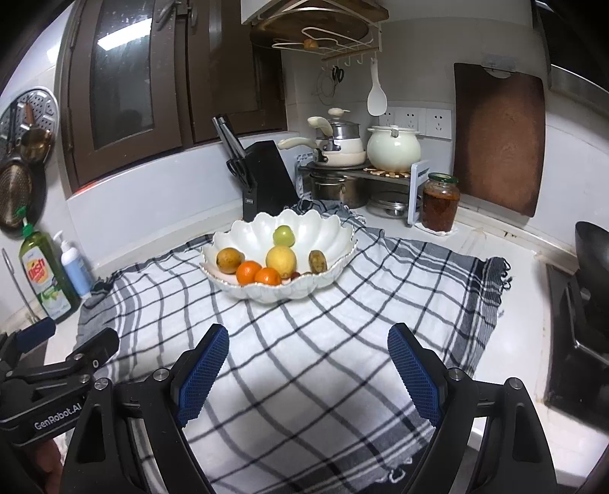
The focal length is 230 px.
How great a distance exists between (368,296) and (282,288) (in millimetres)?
145

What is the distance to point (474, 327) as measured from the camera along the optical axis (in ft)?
0.880

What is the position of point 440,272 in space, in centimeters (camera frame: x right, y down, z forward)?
(25.4, 2.2, 39.9)

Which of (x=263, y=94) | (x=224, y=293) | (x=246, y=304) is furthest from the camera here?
(x=263, y=94)

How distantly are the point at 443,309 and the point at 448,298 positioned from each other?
0.098 ft

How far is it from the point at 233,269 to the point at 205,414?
25.3 cm

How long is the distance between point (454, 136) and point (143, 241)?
92.9 cm

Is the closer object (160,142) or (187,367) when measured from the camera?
(187,367)

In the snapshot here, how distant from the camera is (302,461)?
17.0 cm

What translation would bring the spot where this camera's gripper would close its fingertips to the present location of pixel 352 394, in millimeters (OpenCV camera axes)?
(50, 116, 106)

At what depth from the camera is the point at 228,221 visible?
69.2cm

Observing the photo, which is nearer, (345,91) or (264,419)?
(264,419)

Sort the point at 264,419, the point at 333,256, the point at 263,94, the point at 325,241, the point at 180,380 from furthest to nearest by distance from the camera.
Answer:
the point at 263,94
the point at 325,241
the point at 333,256
the point at 264,419
the point at 180,380

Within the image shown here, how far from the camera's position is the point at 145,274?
0.458 meters

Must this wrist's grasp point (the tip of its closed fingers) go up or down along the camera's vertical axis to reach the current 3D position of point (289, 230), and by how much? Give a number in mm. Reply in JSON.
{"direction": "up", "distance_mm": 101}

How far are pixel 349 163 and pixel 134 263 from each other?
67.5 cm

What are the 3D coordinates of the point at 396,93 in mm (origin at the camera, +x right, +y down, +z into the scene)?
(280, -533, 567)

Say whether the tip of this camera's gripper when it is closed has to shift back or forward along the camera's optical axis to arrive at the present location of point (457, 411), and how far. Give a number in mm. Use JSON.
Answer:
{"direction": "back", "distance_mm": 80}

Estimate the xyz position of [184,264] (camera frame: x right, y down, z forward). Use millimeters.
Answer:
(-291, 8, 502)

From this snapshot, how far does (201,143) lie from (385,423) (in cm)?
79.5

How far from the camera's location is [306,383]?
0.247m

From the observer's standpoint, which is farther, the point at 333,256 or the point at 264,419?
the point at 333,256

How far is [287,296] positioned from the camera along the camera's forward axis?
33.8 centimetres

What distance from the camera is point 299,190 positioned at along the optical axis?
779mm

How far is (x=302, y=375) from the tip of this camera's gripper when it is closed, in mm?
162

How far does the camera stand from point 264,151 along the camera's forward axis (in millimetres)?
575

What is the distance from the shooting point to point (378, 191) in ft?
2.361
